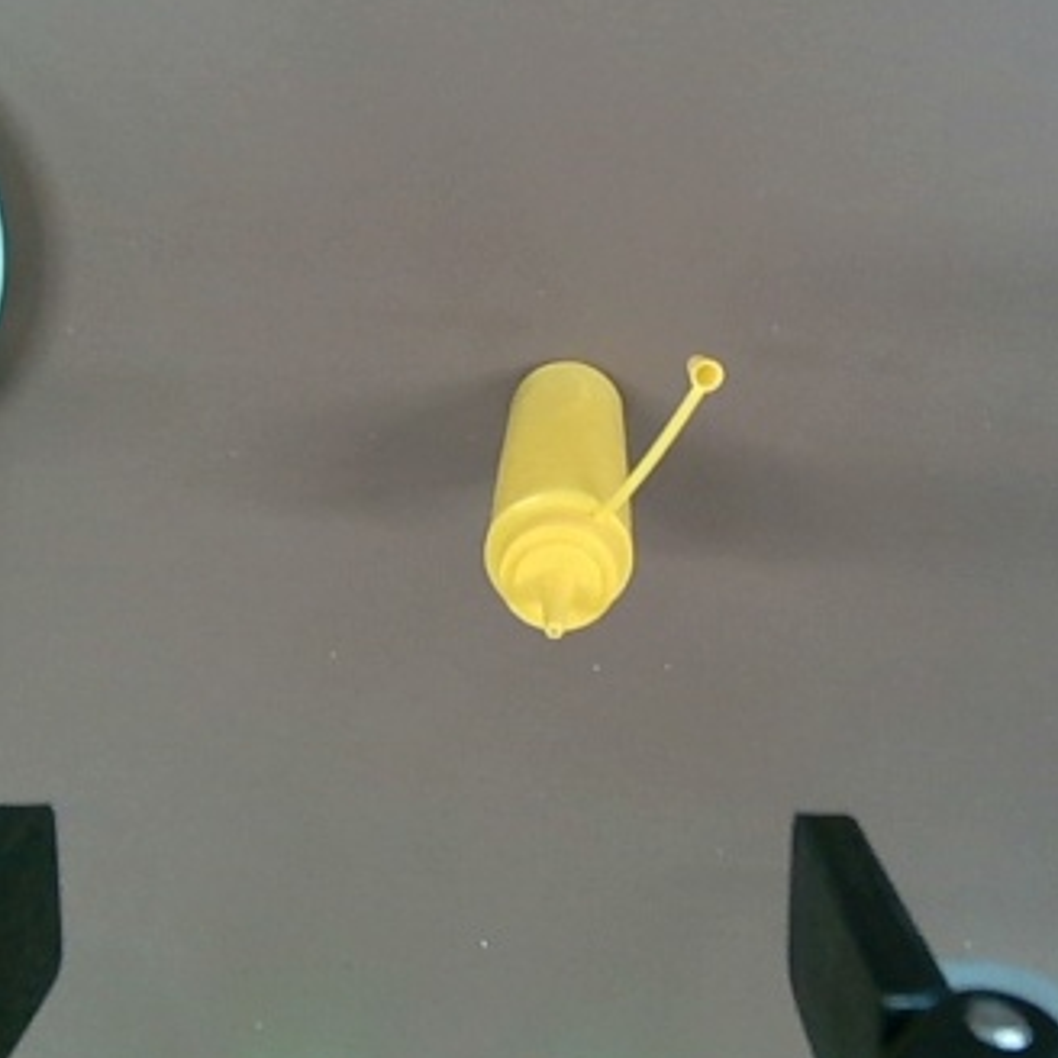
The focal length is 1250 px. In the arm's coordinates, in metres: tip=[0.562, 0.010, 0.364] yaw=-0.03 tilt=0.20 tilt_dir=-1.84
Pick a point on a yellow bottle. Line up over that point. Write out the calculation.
Yellow bottle: pixel (556, 556)
Where the gripper would land: (523, 261)
Error right in the image ≈ 0.015 m
Error up in the image ≈ -0.057 m
Image right, in the arm's axes = (cos(yaw), sin(yaw)) = (cos(-0.03), sin(-0.03)) = (1.000, -0.030)
Image up, in the arm's axes = (-sin(yaw), cos(yaw)) = (0.030, 1.000)
Move = error right · image right + error up · image up = 0.015 · (1.000, -0.030) + (-0.057) · (0.030, 1.000) = (0.013, -0.057) m
New position = tip + move = (0.562, 0.010) + (0.013, -0.057) = (0.575, -0.047) m
Distance to move = √(0.013² + (-0.057)²) = 0.058 m
Lined up to begin with (within 0.02 m)? 0.058 ≥ 0.02, so no
